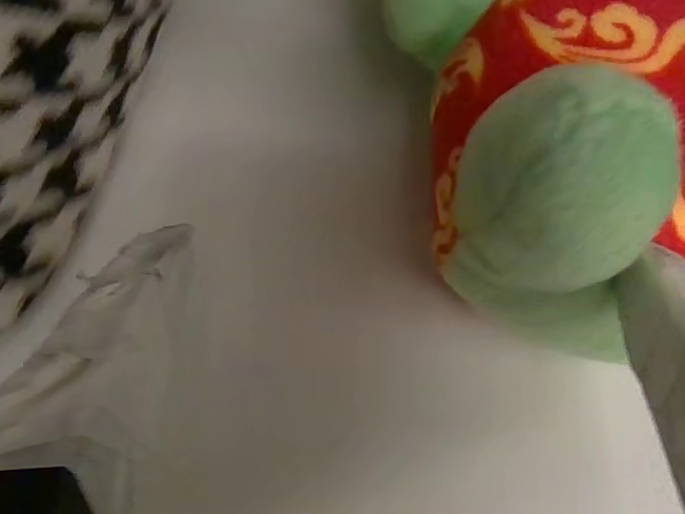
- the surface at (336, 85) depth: 19.8 cm.
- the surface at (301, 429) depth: 14.8 cm.
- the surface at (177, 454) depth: 14.1 cm.
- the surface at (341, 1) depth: 21.4 cm.
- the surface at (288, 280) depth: 16.5 cm.
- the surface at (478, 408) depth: 15.9 cm.
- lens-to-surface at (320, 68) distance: 20.0 cm.
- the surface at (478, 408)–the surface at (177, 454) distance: 6.9 cm.
